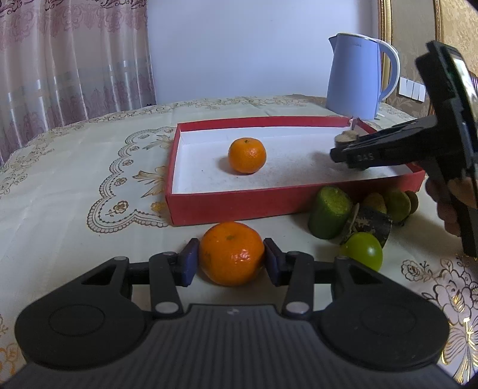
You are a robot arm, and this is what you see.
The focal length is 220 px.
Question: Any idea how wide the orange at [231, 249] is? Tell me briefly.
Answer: Edge to edge, the orange at [231, 249] spans 39 mm.

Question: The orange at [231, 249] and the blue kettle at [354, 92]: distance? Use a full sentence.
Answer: The distance of the orange at [231, 249] from the blue kettle at [354, 92] is about 539 mm.

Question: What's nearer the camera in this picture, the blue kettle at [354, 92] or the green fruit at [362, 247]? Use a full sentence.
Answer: When the blue kettle at [354, 92] and the green fruit at [362, 247] are compared by distance to the camera, the closer is the green fruit.

